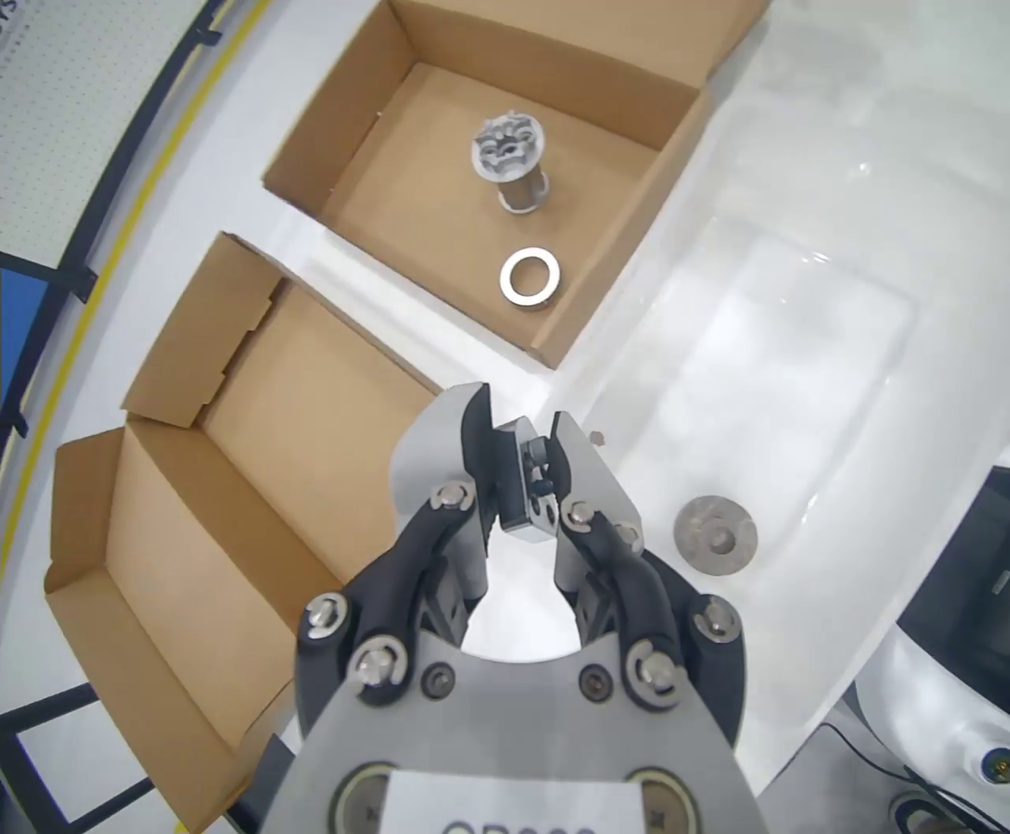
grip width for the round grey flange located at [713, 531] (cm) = 6
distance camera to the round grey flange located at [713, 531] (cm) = 25
